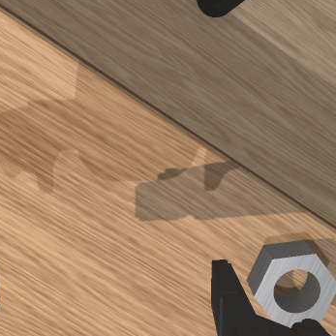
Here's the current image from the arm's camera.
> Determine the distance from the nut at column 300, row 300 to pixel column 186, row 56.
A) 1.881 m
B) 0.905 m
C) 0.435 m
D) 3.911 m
B
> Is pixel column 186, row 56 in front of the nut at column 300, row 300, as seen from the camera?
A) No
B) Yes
A
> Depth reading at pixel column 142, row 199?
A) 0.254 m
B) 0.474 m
A
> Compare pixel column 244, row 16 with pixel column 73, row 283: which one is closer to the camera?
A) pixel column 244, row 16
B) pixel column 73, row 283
B
